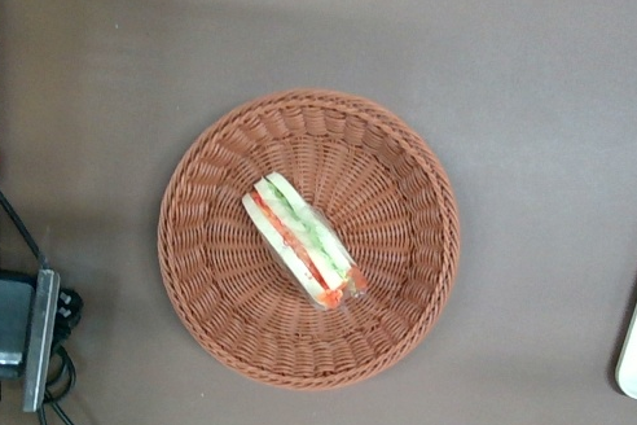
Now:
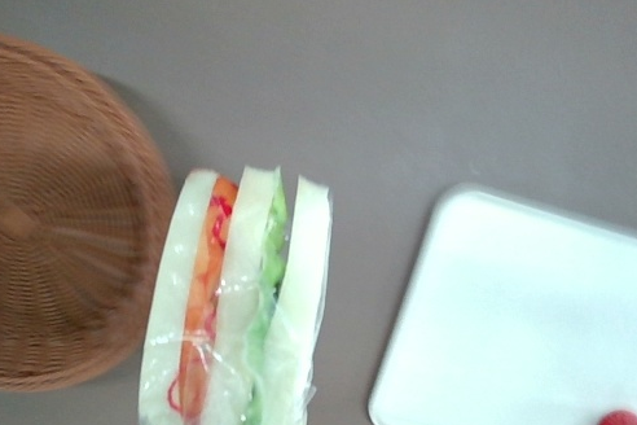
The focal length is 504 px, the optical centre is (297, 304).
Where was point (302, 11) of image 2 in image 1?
[543, 25]
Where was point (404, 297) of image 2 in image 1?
out of view
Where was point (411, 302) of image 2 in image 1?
out of view
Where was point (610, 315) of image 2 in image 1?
out of view
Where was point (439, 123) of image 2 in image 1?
out of view
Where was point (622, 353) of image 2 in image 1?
out of view
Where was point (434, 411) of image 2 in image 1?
out of view
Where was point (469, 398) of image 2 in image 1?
out of view
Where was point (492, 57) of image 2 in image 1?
out of view
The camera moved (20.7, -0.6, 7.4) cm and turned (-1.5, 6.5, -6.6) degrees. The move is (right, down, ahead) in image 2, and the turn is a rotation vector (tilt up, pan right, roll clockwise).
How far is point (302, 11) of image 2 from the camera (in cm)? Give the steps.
In image 1: (543, 25)
Lens distortion: small
Corrected for the turn = (543, 25) rotated by (1.5, -6.5, 6.6) degrees = (508, 48)
Parallax in x = 508 - 302 = 206 px
Pixels from centre = 508 - 297 = 211 px
Depth = (focal length * move right - pixels from centre * move ahead) / parallax = (504 * 20.7 - 211 * 7.4) / 206 = (10432.8 - 1561.4) / 206 = 8871.4 / 206 = 43.1 cm
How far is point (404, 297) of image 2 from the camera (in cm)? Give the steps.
In image 1: out of view, so can't triangulate
Depth: about 50.1 cm
